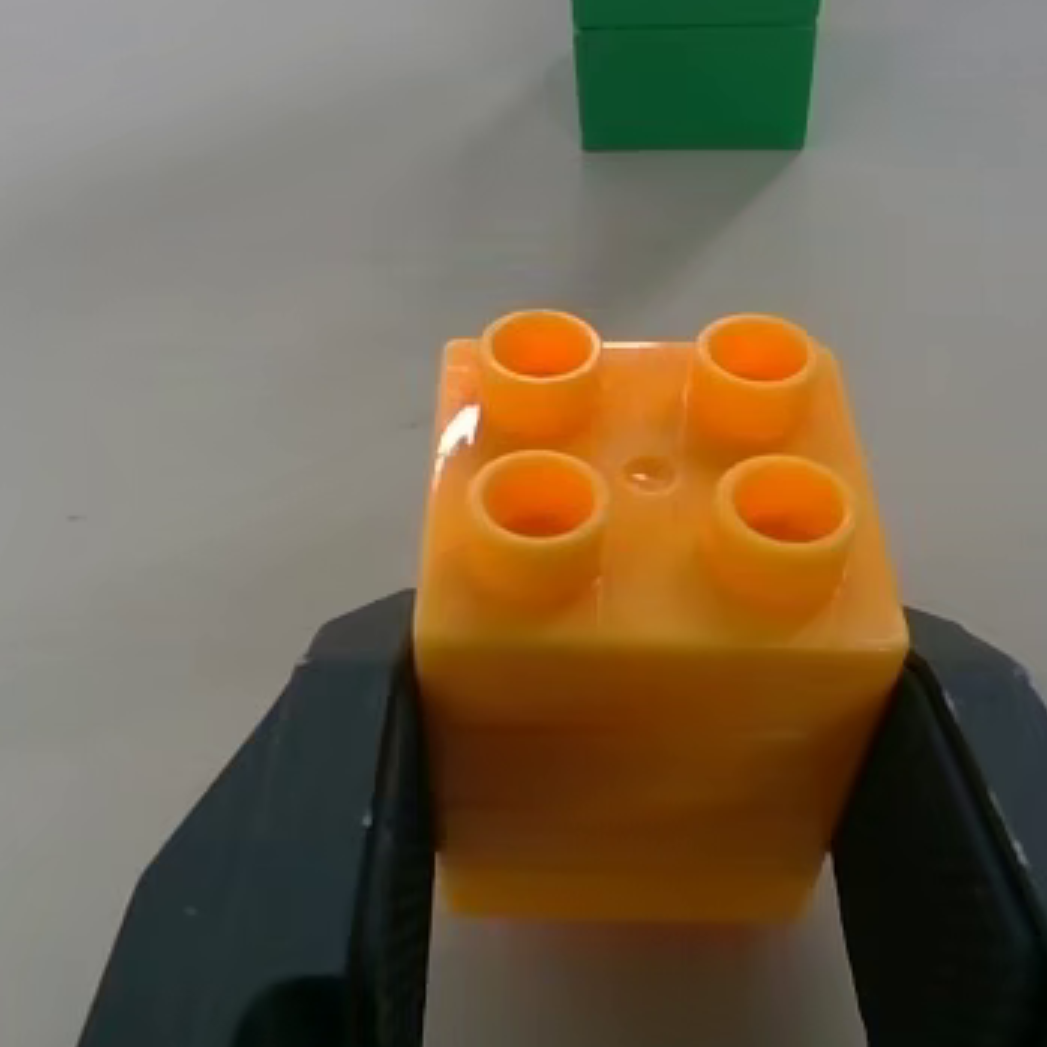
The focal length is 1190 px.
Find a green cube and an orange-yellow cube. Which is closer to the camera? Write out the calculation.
Green cube: at (652, 85), depth ≈ 17.0 cm
Orange-yellow cube: at (667, 640), depth ≈ 7.6 cm
Depths: 7.6 < 17.0
Closer to the camera: orange-yellow cube
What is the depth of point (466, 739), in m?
0.083
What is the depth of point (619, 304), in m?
0.160
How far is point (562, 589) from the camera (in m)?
0.076
